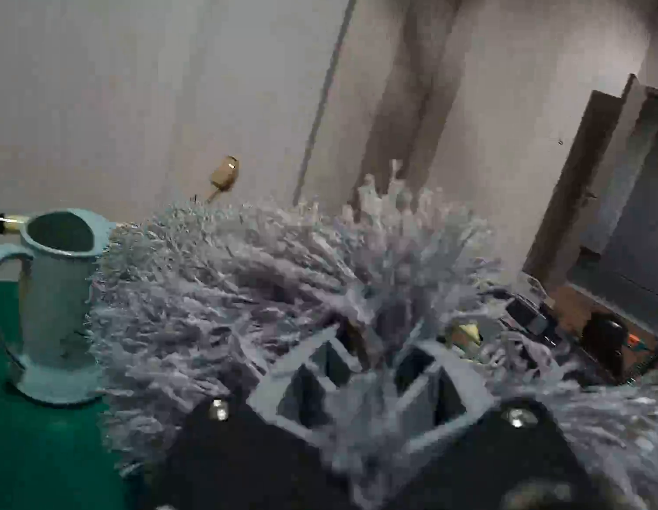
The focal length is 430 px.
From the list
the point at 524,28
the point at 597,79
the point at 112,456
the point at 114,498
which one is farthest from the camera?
the point at 597,79

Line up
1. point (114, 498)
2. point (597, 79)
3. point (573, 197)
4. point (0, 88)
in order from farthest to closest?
1. point (573, 197)
2. point (597, 79)
3. point (0, 88)
4. point (114, 498)

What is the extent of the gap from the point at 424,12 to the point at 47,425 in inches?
87.88

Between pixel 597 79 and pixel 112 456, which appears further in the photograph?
pixel 597 79

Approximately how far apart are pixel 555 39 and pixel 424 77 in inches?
39.15

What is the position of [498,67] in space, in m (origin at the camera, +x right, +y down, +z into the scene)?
(0.936, -1.042, 2.174)

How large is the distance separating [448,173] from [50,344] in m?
2.167

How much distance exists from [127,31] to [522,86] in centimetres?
213.2

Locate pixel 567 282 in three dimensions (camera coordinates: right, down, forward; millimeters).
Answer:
(2559, 347, 4317)

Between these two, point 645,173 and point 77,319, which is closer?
point 77,319

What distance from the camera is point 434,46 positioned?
2116 mm

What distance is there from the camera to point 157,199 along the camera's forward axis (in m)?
1.750

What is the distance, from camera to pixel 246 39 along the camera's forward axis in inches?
57.46

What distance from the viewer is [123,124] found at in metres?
1.556

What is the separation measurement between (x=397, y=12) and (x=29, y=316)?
6.645 feet

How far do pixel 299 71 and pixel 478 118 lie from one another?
1171 millimetres

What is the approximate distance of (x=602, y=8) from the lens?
9.204 ft

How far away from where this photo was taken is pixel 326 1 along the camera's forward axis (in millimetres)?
1530

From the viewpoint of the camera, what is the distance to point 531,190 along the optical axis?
3.298m

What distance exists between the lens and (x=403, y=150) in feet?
7.680

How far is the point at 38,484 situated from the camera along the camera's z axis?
41.5cm

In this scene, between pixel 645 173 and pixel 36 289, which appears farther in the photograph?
pixel 645 173

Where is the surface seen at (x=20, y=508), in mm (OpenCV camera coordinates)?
(-304, 252, 381)
